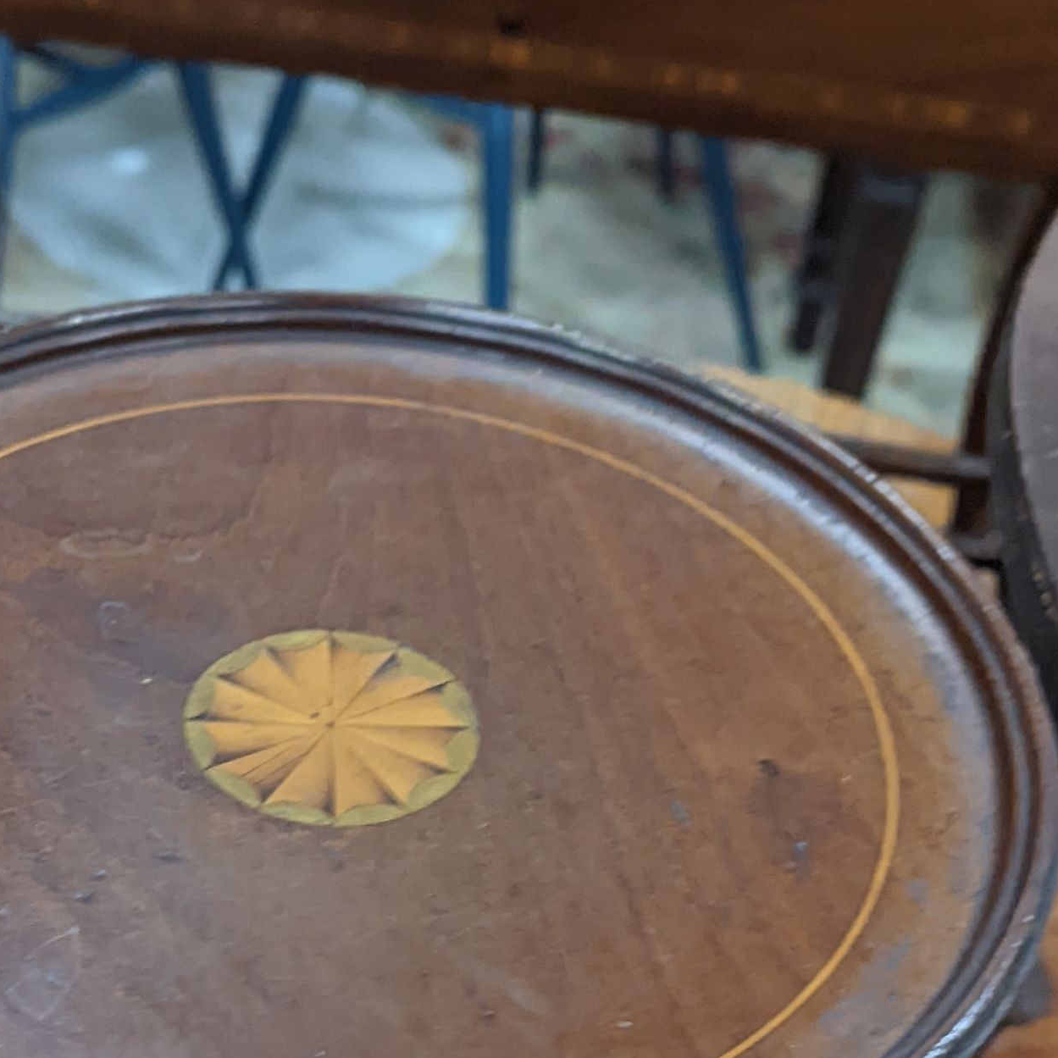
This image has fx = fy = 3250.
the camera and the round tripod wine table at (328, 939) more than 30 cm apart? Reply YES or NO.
YES
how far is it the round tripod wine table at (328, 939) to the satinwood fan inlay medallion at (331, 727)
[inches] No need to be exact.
around 2 in
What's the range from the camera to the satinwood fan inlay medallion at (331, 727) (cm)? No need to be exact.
around 68 cm
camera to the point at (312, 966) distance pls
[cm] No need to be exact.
around 64 cm
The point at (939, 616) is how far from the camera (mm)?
around 717 mm
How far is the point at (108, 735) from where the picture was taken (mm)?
around 676 mm
